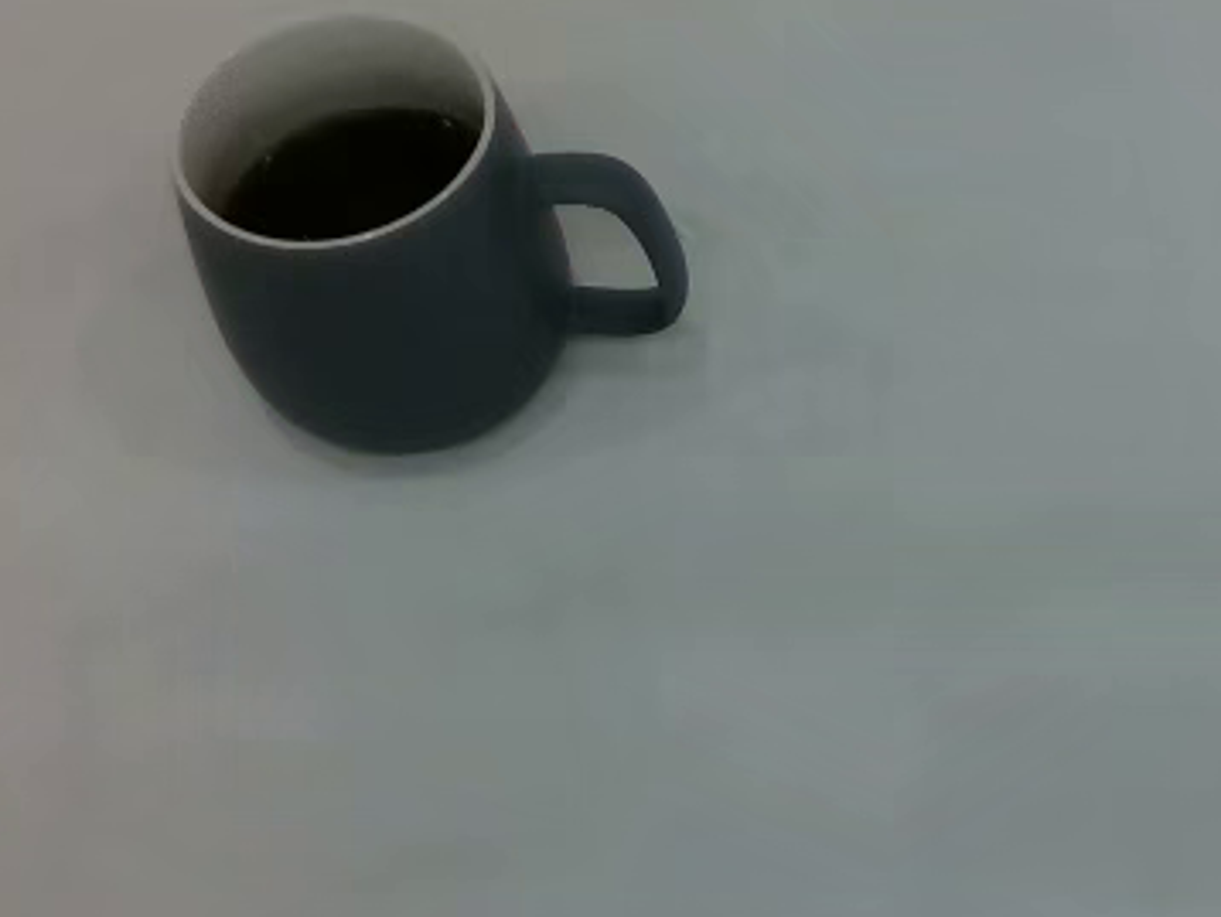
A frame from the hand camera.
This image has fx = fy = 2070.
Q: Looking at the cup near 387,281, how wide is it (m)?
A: Maybe 0.094 metres.
